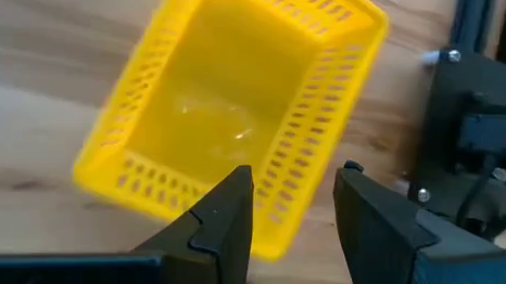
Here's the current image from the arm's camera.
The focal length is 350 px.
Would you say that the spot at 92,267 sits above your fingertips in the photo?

No.

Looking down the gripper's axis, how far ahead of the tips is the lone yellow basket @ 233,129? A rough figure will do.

About 12 cm.

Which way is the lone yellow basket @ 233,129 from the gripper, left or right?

Left.

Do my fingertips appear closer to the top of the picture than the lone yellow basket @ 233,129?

No.

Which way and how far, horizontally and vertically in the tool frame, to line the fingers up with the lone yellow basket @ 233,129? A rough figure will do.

3 cm left, 3 cm down.

